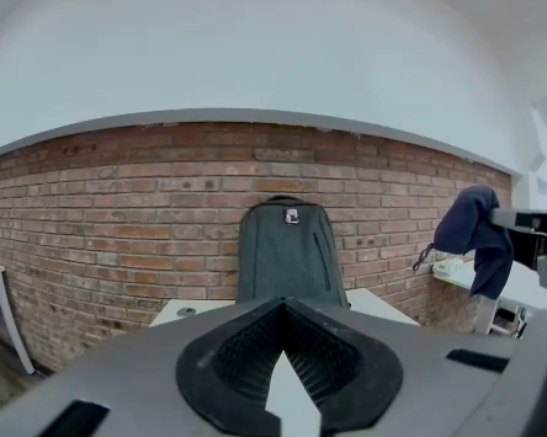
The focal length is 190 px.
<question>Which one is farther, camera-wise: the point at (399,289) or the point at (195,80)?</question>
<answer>point at (399,289)</answer>
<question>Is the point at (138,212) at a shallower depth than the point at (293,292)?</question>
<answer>Nope.</answer>
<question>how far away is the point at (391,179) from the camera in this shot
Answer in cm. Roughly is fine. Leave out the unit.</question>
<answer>74</answer>
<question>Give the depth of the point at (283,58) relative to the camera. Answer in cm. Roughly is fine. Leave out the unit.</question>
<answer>50</answer>
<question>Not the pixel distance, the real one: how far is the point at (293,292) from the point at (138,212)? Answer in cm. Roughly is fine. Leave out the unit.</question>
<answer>62</answer>
